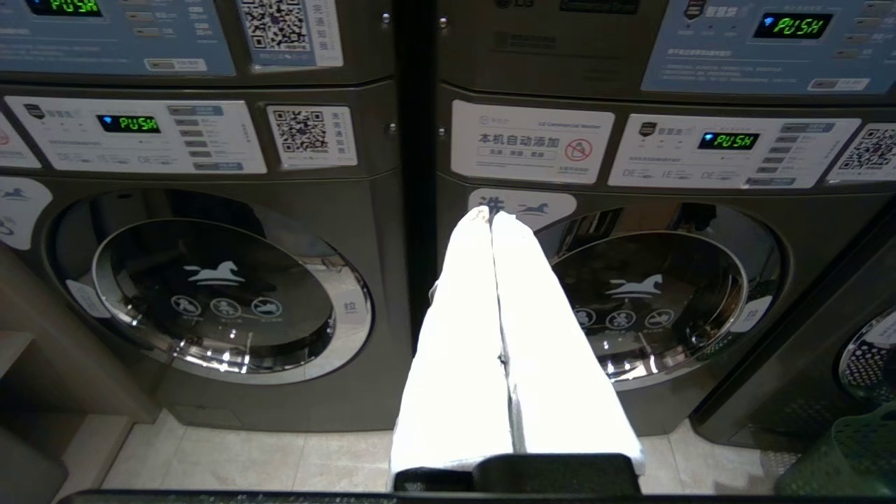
The width of the QR label near <312, 128> is 10 centimeters.
From the camera's viewpoint, the closer of the QR label near <312, 128> and the QR sticker near <284, 33> is the QR sticker.
